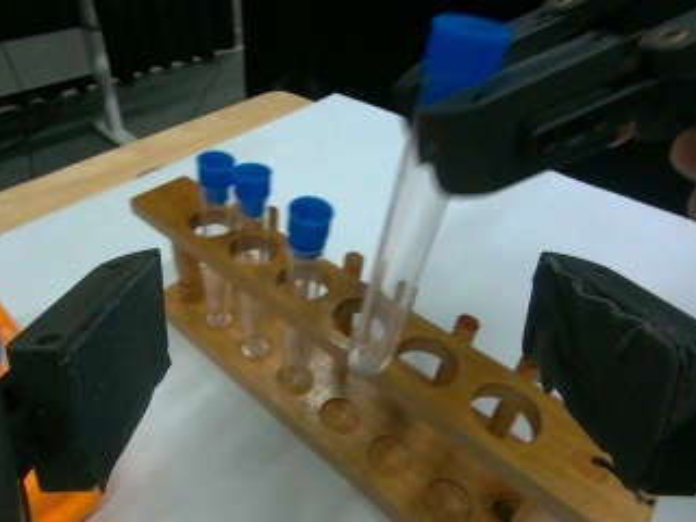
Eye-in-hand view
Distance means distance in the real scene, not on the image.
Pixel (373, 133) lies at a distance from pixel (692, 251) of about 0.294 m.
The depth of pixel (107, 142) exceeds that of pixel (690, 449) by 1.629 m.
The depth of pixel (157, 98) exceeds that of pixel (373, 133) by 1.537 m.
Ranking pixel (327, 483) and pixel (105, 238) by depth, the farther comes out as pixel (105, 238).
Along the camera's viewing axis, pixel (692, 251) is 0.391 m out.
The segment joining pixel (107, 142) and pixel (157, 98) has a length of 0.444 m.
